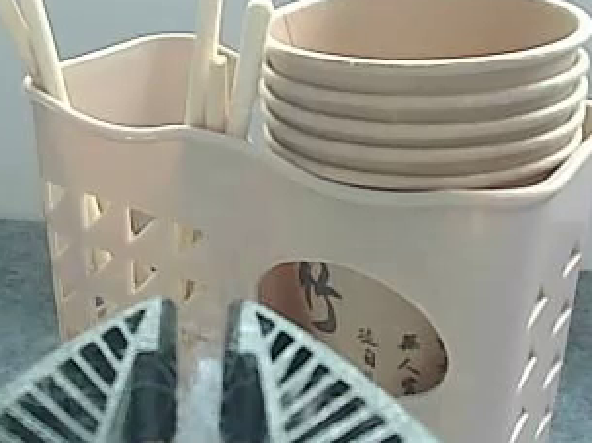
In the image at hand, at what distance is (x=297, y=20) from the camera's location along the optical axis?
0.736ft

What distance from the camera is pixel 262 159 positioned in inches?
7.81

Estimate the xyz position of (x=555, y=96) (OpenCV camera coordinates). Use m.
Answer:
(0.052, -0.025, 0.179)

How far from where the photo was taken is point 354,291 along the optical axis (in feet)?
0.685

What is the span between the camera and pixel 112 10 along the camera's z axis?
467 millimetres

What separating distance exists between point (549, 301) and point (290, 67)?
3.21 inches

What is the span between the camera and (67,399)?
0.108 meters

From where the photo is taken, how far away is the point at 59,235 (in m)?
0.251

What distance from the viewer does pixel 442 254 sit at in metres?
0.186

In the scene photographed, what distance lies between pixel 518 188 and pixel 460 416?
5.4 centimetres

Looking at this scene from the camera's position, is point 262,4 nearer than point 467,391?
Yes

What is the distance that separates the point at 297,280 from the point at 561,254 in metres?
0.061

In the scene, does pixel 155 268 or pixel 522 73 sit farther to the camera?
pixel 155 268

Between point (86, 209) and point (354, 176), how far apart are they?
0.087 metres

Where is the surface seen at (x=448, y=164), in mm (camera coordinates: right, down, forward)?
(31, -12, 180)

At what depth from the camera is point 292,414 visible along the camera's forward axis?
108 millimetres

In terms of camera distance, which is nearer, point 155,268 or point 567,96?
point 567,96

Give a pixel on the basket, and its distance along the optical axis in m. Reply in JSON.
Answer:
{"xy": [231, 57], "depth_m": 0.196}
